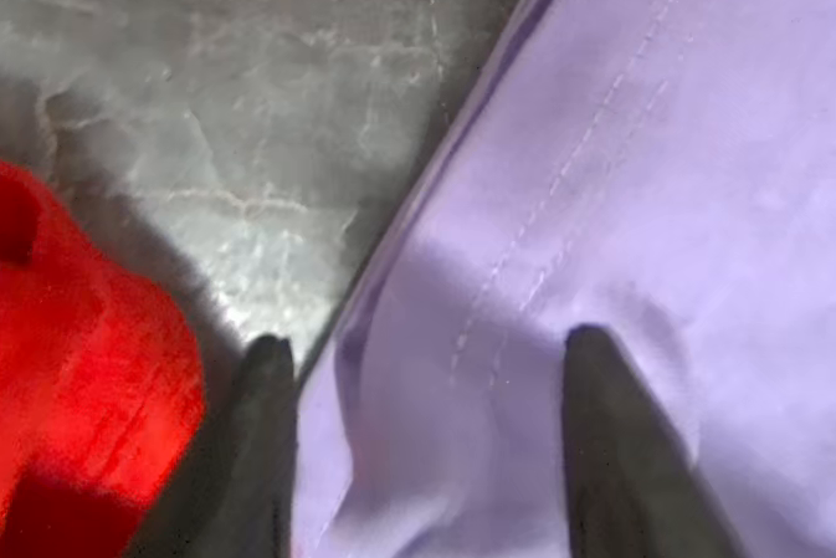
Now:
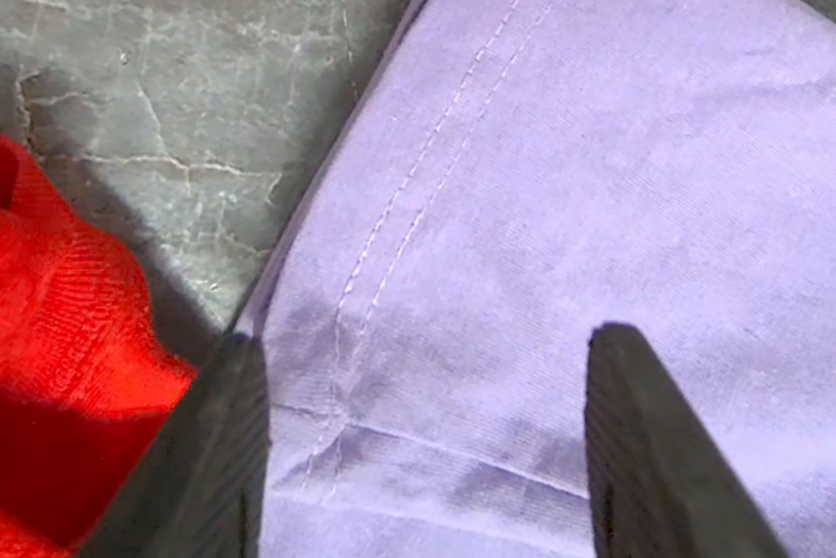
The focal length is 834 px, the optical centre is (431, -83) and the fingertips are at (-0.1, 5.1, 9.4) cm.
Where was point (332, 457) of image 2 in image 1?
[425, 546]
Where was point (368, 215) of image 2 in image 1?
[476, 270]
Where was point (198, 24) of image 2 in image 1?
[256, 32]
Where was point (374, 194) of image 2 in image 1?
[482, 244]
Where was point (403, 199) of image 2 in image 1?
[519, 252]
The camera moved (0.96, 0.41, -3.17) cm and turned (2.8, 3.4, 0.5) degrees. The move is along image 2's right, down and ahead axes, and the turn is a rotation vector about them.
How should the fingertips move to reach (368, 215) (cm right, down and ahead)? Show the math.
Same point in image 1: (476, 270)
Lens distortion: small
With the camera's turn undone = (476, 270) rotated by (-2.8, -3.4, -0.5) degrees = (430, 318)
Disparity in y = 318 - 215 = 103 px
Pixels from centre = 318 - (-83) = 401 px
Depth = (focal length * move down - pixels from centre * move ahead) / disparity = (834 * 0.41 - 401 * (-3.17)) / 103 = (341.94 - (-1271.17)) / 103 = 1613.11 / 103 = 15.7 cm
Right of the camera: about -1.2 cm
Down from the camera: about 5.2 cm
Offset = (right, down, depth) - fingertips = (-1.2, 5.2, 15.7) - (-0.1, 5.1, 9.4) = (-1.1, 0.1, 6.3) cm
If I closed now, would that point be between the fingertips? no
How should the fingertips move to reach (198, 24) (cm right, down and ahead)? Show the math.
Same point in image 1: (256, 32)
Lens distortion: small
With the camera's turn undone = (256, 32) rotated by (-2.8, -3.4, -0.5) degrees = (203, 78)
Disparity in y = 78 - 24 = 54 px
Pixels from centre = 78 - (-83) = 161 px
Depth = (focal length * move down - pixels from centre * move ahead) / disparity = (834 * 0.41 - 161 * (-3.17)) / 54 = (341.94 - (-510.37)) / 54 = 852.31 / 54 = 15.8 cm
Right of the camera = (x - centre x) * depth / focal length = (198 - 431) * 15.8 / 834 = -4.4 cm
Down from the camera = (y - centre y) * depth / focal length = (24 - (-83)) * 15.8 / 834 = 2.0 cm
Offset = (right, down, depth) - fingertips = (-4.4, 2.0, 15.8) - (-0.1, 5.1, 9.4) = (-4.3, -3.1, 6.4) cm
If I closed now, would that point be between the fingertips? no
